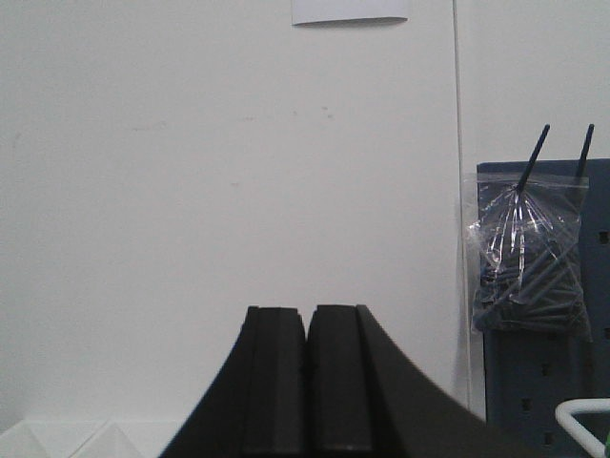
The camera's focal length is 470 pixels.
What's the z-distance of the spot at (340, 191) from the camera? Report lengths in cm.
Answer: 84.9 cm.
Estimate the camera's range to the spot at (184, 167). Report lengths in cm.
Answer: 85.7 cm.
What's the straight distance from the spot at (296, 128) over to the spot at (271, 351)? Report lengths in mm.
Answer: 785 mm.
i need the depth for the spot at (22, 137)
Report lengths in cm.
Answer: 86.3 cm.
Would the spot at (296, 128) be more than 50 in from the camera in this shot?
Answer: No.
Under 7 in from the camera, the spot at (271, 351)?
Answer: Yes.
